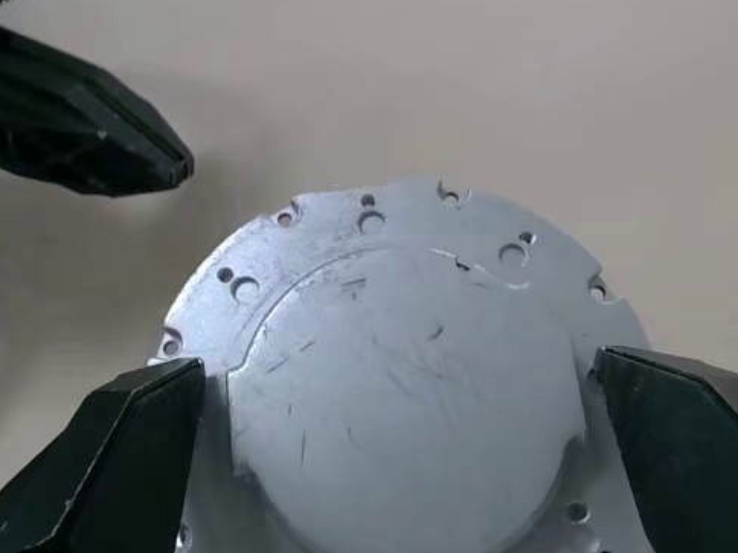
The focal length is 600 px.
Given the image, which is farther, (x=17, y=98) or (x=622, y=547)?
(x=17, y=98)

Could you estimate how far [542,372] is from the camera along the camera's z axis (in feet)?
0.30

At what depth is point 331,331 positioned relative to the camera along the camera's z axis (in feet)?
0.31

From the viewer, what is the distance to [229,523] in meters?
0.09

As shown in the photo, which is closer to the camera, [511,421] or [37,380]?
[511,421]

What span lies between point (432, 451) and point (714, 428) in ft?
0.12

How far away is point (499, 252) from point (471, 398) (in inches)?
1.10

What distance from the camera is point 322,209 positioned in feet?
0.36

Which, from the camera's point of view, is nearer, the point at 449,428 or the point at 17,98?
the point at 449,428

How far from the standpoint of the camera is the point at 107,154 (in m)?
0.14

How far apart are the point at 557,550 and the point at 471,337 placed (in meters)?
0.03

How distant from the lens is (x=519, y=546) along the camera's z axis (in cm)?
8.7

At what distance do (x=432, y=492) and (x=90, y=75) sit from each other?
0.399 feet

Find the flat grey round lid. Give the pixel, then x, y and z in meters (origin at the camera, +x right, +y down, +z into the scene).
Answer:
(400, 416), at (0.005, 0.021, 0.089)

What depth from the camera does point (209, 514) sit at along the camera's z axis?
0.295ft

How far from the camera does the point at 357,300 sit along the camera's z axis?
0.318ft

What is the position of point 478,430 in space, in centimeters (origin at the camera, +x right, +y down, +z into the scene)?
(1.6, 2.3, 8.9)

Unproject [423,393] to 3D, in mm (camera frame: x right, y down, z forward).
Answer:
(8, 18, 91)
